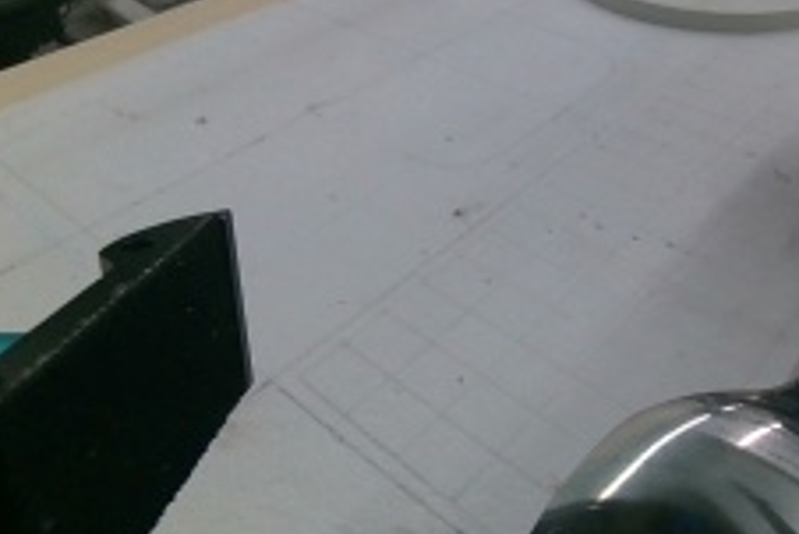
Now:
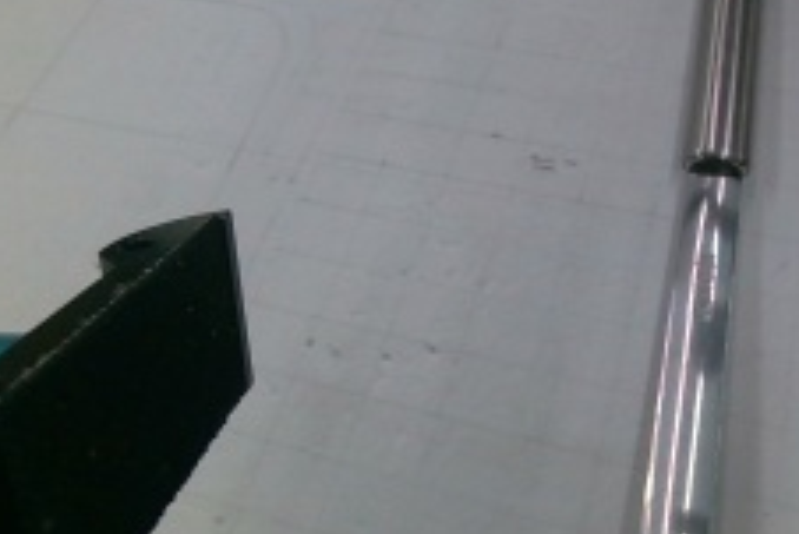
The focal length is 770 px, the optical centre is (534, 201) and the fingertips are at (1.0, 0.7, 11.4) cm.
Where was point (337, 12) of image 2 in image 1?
[652, 66]
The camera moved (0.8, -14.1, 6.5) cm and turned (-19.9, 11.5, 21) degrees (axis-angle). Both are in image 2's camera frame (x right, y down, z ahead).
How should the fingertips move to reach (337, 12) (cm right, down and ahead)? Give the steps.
Same point in image 1: (652, 66)
Lens distortion: small
Without the rotation = (652, 66) rotated by (19.9, -11.5, -21) degrees = (386, -244)
Disparity in y = -244 - 12 = -256 px
Pixels from centre = -244 - 201 = -445 px
Depth = (focal length * move down - pixels from centre * move ahead) / disparity = (770 * (-14.1) - (-445) * 6.5) / (-256) = (-10857 - (-2892.5)) / (-256) = -7964.5 / (-256) = 31.1 cm
Right of the camera = (x - centre x) * depth / focal length = (337 - 534) * 31.1 / 770 = -8.0 cm
Down from the camera = (y - centre y) * depth / focal length = (12 - 201) * 31.1 / 770 = -7.6 cm
From the fingertips = (right, down, depth) - fingertips = (-8.0, -7.6, 31.1) - (1.0, 0.7, 11.4) = (-9.0, -8.3, 19.7) cm
Would the fingertips close on that exact spot? no
